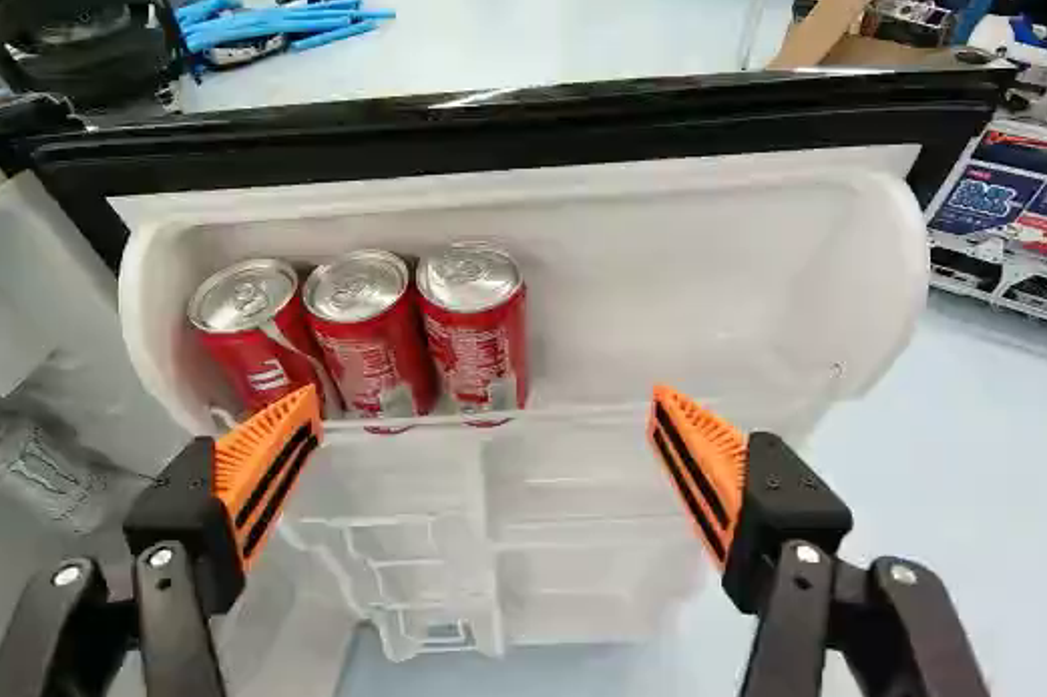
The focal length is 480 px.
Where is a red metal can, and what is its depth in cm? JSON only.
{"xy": [477, 332], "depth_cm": 23.0}
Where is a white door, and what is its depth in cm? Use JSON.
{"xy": [722, 248], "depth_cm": 26.7}
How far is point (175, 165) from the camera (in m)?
0.227
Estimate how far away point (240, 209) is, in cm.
23.8
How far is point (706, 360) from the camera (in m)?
0.314
